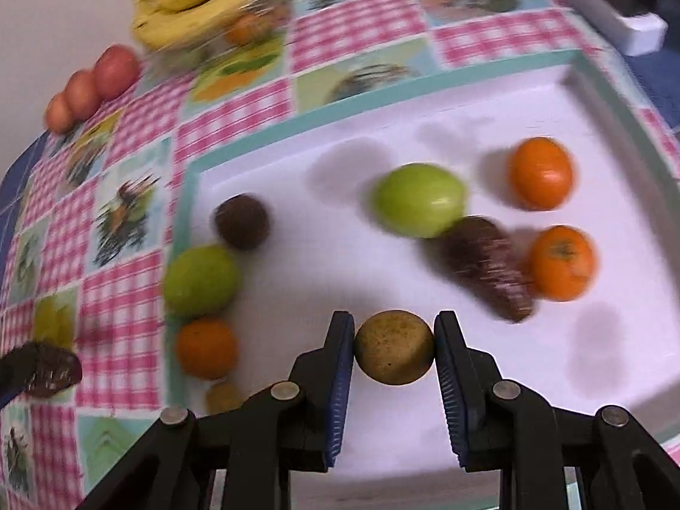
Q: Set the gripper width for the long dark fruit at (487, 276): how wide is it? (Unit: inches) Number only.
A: 1.1
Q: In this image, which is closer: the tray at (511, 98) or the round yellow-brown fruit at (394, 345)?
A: round yellow-brown fruit
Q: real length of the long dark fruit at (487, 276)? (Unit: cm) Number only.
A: 5.5
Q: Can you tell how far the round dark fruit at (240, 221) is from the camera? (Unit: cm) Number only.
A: 20.2
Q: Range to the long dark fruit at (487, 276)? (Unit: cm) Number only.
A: 15.9
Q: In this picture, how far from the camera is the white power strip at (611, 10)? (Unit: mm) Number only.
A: 227
